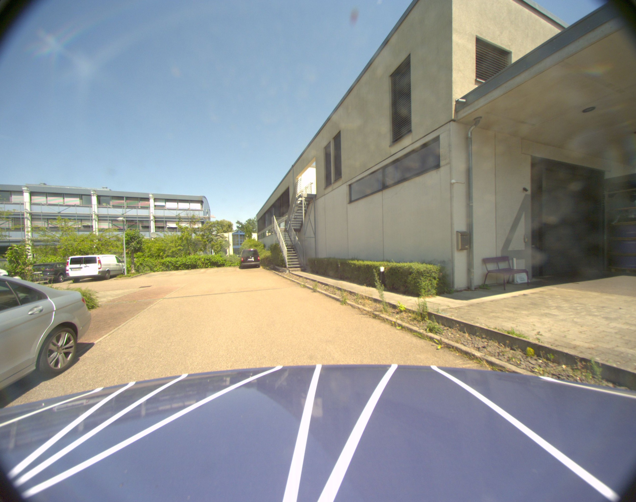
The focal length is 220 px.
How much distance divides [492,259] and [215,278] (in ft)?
50.1

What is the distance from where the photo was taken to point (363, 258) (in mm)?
10240

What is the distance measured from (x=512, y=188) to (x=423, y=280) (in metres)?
4.47

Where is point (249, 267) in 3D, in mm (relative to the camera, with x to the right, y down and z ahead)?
(-6589, 1302, 21131)

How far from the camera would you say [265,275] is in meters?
16.0

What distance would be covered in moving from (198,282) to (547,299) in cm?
1570

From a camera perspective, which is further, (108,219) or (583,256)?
(108,219)

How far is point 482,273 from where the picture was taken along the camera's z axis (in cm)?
649

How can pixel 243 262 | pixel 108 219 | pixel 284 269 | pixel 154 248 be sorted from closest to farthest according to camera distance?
pixel 284 269, pixel 243 262, pixel 154 248, pixel 108 219

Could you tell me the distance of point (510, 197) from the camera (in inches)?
272

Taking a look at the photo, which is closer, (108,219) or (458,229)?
(458,229)

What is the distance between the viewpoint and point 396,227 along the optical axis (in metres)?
8.16

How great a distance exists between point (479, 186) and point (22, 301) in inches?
371

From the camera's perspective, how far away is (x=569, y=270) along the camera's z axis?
9.06m

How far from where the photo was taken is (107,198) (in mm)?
30335

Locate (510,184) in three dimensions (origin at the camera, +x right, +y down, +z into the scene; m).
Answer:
(5.92, -2.13, 6.92)

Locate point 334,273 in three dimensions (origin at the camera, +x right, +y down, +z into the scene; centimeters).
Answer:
(70, 91, 1032)

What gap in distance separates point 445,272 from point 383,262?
109 inches

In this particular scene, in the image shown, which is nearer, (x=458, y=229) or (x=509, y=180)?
(x=458, y=229)

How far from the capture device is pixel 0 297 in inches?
102

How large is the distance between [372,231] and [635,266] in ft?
32.4

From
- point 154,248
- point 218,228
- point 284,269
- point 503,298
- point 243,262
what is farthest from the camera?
point 218,228

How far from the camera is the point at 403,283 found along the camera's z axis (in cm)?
630
